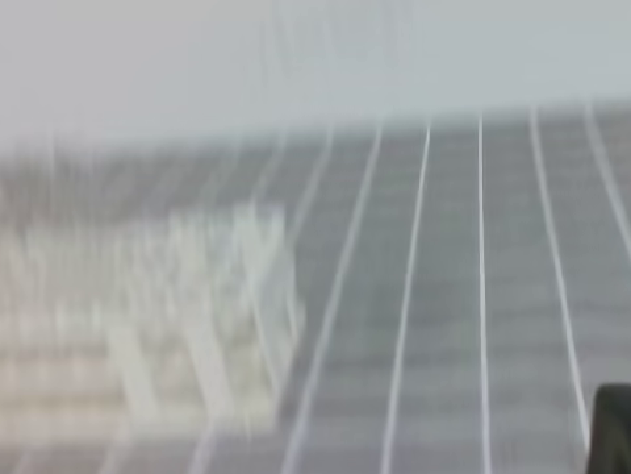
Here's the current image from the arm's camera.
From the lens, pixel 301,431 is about 40.5 cm away.
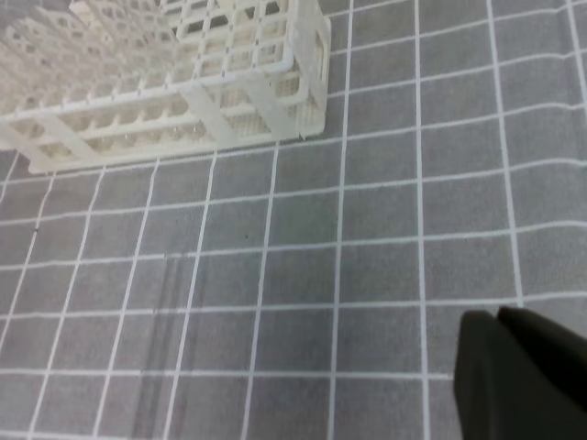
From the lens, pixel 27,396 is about 36.0 cm away.
